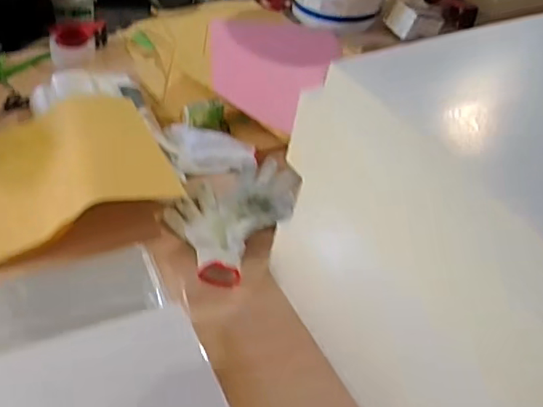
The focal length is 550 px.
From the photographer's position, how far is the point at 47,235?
781 mm

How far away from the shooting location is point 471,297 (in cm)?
54.9

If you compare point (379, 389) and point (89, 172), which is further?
point (89, 172)

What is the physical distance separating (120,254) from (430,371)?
432mm

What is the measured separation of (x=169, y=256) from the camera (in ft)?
2.734

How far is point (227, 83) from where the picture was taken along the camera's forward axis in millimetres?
1184

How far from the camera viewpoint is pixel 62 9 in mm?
2423

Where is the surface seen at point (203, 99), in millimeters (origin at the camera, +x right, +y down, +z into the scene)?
(-130, -197, 1033)

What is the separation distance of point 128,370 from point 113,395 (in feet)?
0.114

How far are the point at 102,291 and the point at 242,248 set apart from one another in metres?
0.219

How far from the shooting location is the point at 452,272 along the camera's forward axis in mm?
562

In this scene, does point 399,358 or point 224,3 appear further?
point 224,3

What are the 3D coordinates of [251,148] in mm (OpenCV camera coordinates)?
(-42, -101, 1016)

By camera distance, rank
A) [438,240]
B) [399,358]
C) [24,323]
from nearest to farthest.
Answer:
[438,240], [399,358], [24,323]

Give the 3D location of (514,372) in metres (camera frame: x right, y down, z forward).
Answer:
(0.185, 0.133, 0.531)

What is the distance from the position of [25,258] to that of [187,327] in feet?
0.858

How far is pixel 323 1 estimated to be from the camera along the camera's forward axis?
1319 mm

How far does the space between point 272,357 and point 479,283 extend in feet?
0.968

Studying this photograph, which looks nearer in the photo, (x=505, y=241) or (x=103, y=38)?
(x=505, y=241)

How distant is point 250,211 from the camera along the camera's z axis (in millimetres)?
910

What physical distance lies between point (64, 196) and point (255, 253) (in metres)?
0.305

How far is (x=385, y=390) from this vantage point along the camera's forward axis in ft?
2.270

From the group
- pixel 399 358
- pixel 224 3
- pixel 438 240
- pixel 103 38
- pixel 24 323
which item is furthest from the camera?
pixel 224 3
